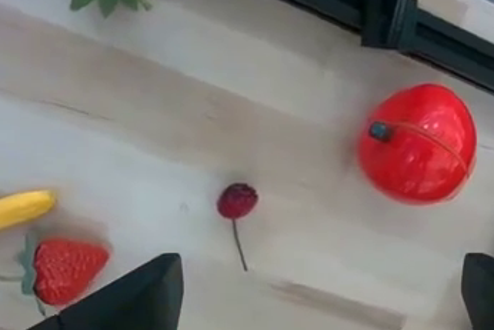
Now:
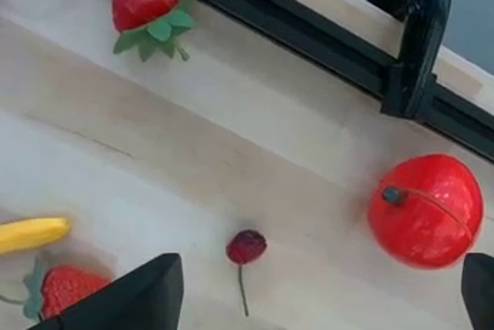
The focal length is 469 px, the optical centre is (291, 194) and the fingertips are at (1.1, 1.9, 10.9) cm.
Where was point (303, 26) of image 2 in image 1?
out of view
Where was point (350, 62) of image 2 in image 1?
out of view
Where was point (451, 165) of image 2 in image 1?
[440, 93]
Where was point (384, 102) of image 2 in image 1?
[364, 34]
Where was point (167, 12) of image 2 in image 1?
out of view
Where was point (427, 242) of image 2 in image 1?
[421, 176]
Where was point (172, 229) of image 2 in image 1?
[160, 191]
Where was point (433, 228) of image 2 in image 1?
[425, 162]
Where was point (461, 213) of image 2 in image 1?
[454, 143]
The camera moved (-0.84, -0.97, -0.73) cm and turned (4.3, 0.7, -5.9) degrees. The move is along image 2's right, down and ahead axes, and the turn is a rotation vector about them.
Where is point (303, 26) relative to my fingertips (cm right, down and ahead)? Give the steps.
In image 1: out of view, so can't triangulate
Depth ≈ 23.3 cm
Right of the camera = (x - centre x) · depth / focal length = (303 - 291) · 23.3 / 469 = 0.6 cm
Down from the camera = (y - centre y) · depth / focal length = (26 - 194) · 23.3 / 469 = -8.3 cm
From the fingertips = (right, down, depth) - fingertips = (0.6, -8.3, 23.3) - (1.1, 1.9, 10.9) = (-0.5, -10.2, 12.4) cm
Is that point where the fingertips would close? no
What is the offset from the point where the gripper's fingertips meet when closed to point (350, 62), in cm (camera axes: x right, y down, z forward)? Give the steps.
In image 1: out of view, so can't triangulate
Depth ≈ 24.0 cm
Right of the camera = (x - centre x) · depth / focal length = (350 - 291) · 24.0 / 469 = 3.0 cm
Down from the camera = (y - centre y) · depth / focal length = (62 - 194) · 24.0 / 469 = -6.8 cm
From the fingertips = (right, down, depth) - fingertips = (3.0, -6.8, 24.0) - (1.1, 1.9, 10.9) = (1.9, -8.7, 13.1) cm
Is that point where the fingertips would close? no
